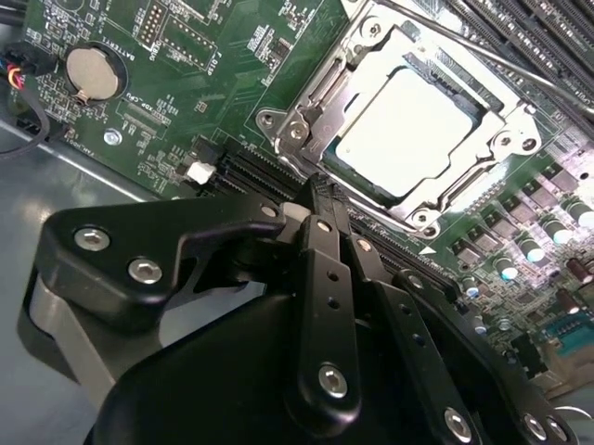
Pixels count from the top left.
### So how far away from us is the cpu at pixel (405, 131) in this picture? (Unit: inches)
5.7 in

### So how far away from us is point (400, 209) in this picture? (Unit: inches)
6.5 in

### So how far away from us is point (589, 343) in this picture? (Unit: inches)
7.8 in

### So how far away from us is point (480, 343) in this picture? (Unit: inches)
3.9 in

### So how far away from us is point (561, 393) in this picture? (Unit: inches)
7.8 in

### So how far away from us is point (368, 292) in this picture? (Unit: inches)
4.0 in

